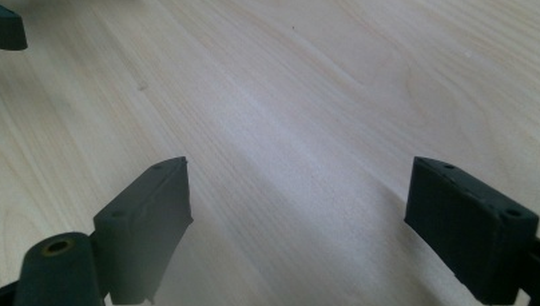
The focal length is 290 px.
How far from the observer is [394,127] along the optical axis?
126 millimetres

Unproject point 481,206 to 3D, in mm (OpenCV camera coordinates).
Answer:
(48, 12, 64)

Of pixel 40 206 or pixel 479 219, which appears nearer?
pixel 479 219

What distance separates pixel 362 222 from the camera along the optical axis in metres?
0.112

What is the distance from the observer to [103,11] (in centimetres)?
18.3

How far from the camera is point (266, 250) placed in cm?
11.2

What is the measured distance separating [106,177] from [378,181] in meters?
0.121

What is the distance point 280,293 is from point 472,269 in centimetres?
6.3

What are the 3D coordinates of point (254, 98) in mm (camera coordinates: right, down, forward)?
(-7, -27, 142)

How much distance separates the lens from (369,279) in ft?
0.339

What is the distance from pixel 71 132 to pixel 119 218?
11.2 centimetres

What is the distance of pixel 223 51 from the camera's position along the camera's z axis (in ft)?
0.513

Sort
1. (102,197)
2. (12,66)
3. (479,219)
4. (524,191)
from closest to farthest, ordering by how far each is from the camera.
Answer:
(479,219)
(524,191)
(102,197)
(12,66)

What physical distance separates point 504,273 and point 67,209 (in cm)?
15.6

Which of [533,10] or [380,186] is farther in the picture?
[533,10]

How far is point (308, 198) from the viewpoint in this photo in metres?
0.118

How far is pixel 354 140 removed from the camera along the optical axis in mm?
126

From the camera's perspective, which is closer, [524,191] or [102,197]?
[524,191]

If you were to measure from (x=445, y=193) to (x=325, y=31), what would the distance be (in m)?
0.110

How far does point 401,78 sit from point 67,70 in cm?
18.0

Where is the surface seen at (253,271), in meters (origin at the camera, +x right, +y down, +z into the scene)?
(-0.006, 0.045, 0.109)

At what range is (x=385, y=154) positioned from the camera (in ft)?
0.400

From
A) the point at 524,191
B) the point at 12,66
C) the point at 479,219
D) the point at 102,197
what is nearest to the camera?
the point at 479,219
